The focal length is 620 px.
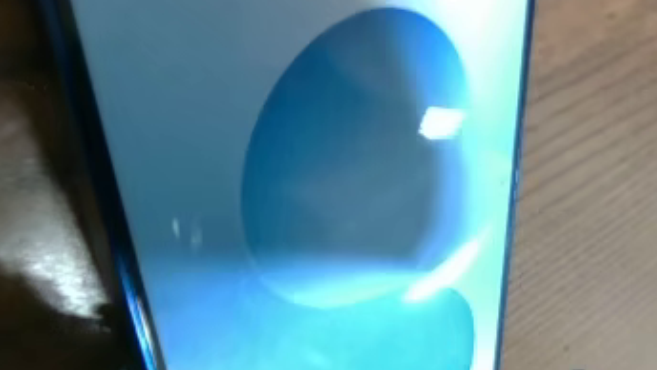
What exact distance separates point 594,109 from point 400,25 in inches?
2.83

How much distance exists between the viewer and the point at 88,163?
2.92 inches

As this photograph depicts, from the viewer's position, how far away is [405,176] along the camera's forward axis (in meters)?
0.098

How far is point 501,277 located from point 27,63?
0.317 feet

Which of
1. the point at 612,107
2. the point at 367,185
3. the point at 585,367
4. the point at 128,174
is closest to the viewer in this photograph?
the point at 128,174

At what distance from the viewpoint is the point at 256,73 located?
7.7 cm

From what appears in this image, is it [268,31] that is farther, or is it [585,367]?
[585,367]

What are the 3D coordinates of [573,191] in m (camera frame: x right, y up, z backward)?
(0.059, -0.002, -0.145)

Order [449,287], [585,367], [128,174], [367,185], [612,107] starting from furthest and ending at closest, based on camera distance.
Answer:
[585,367] > [612,107] > [449,287] > [367,185] > [128,174]

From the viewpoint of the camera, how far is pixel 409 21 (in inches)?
3.43

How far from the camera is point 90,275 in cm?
8.4

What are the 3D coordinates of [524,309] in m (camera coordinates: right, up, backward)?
(0.049, -0.031, -0.153)

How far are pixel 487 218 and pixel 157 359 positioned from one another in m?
0.064

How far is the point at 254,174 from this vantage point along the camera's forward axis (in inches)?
3.23

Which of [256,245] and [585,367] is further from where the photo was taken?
[585,367]

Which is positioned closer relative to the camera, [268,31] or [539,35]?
[268,31]

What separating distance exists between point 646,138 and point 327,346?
0.107 m

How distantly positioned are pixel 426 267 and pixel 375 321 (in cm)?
1.3

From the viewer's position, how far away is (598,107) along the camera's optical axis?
13.8 cm

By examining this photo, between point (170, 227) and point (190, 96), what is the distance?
17mm

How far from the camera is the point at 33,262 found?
0.079 meters

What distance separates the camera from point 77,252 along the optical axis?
0.082m

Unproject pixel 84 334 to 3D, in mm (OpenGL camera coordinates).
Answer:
(-33, -21, -87)
